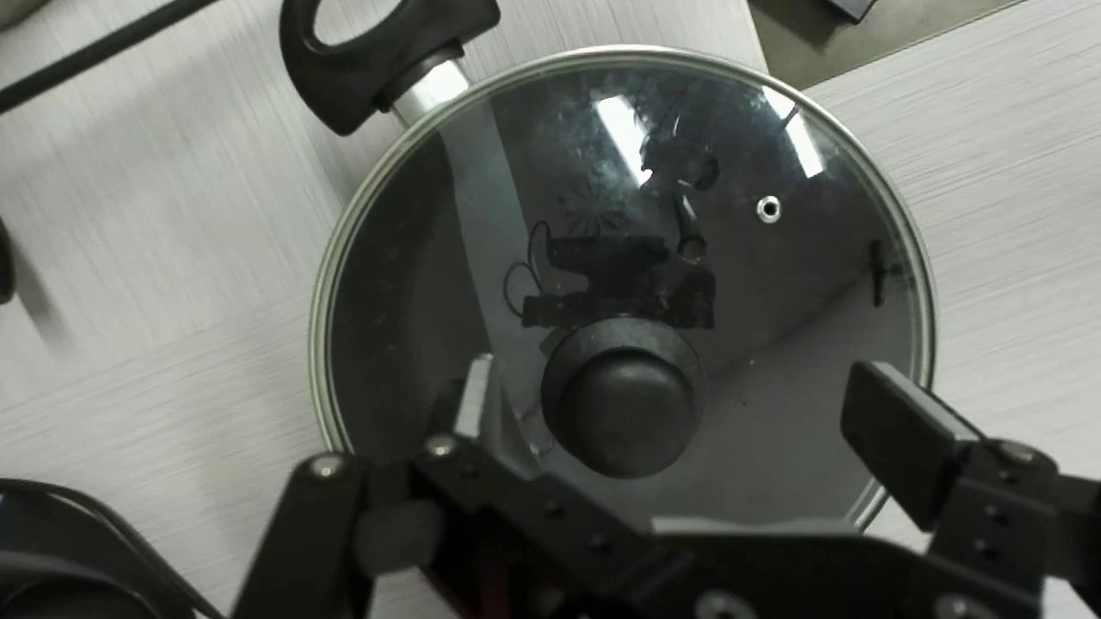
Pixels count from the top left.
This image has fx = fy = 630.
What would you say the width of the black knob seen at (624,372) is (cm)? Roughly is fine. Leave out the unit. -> 6
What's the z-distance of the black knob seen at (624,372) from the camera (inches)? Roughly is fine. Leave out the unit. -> 8
